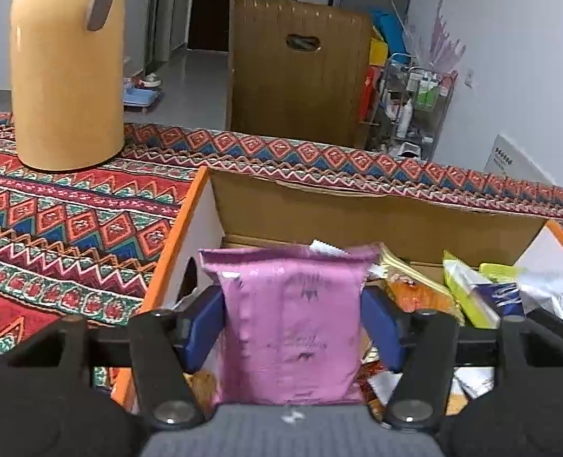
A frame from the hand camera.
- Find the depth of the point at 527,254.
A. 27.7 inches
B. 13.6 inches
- B
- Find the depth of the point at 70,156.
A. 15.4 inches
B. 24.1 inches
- A
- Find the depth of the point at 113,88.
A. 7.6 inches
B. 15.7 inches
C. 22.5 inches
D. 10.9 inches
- B
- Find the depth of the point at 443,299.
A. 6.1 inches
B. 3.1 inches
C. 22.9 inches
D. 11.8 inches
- D
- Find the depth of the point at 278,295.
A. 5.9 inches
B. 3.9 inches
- A
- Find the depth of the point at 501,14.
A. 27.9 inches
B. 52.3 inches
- B
